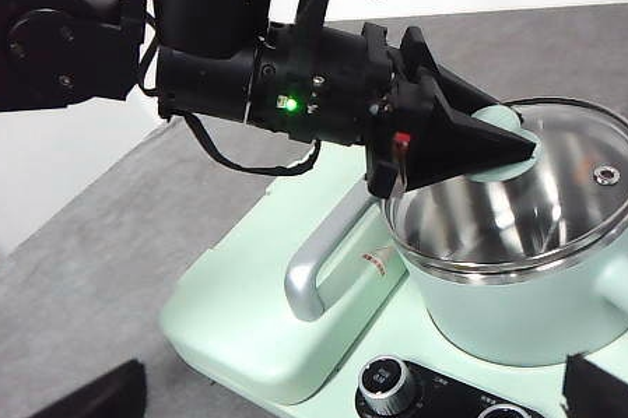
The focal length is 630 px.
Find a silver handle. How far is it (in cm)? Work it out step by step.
Pixel: (301, 281)
Opposite edges: (294, 313), (351, 187)
Size in the image = sqrt((351 - 294)**2 + (313 - 187)**2) = 138 px
Actual size ~ 10.2 cm
Depth = focal length * actual size / size in the image = 630 * 10.2 / 138 = 46.6 cm
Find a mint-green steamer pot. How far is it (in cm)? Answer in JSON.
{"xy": [530, 260], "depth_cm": 33.0}
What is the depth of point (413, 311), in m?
0.454
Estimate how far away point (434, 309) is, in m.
0.403
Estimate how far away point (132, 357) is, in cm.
62.2
